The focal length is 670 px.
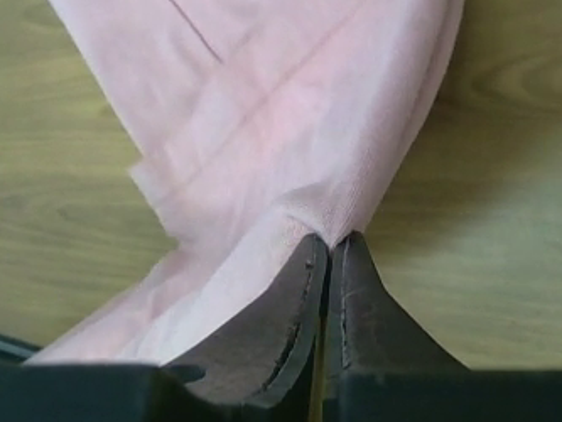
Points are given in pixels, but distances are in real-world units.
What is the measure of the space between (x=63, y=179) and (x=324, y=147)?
23.8cm

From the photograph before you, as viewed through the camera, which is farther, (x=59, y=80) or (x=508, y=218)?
(x=59, y=80)

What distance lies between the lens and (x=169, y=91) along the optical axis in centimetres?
37.5

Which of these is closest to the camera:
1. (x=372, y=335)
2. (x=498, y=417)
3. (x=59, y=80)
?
(x=498, y=417)

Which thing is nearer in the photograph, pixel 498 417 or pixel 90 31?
pixel 498 417

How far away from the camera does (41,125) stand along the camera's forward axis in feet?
1.59

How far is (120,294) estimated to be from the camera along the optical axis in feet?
1.51

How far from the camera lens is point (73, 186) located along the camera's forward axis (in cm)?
47.6

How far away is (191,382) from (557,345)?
0.24m

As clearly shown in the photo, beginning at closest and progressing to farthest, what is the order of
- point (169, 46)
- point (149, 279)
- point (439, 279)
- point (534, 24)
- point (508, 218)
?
1. point (534, 24)
2. point (508, 218)
3. point (439, 279)
4. point (169, 46)
5. point (149, 279)

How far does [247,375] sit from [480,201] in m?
0.23

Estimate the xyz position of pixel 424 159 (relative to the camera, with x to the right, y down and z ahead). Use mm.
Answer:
(64, -23, 294)

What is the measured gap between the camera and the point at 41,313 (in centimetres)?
54.1

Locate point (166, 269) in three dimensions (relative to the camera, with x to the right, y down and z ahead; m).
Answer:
(-0.066, 0.033, 0.402)

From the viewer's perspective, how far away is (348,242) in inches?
5.25

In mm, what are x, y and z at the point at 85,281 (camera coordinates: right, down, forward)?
(-136, 48, 493)

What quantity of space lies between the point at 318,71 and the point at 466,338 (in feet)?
0.47

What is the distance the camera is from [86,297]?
19.55 inches

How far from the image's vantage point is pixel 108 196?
45.3 cm

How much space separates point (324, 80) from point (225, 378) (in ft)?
0.83

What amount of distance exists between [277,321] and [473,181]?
0.21m

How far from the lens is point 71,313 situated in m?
0.51
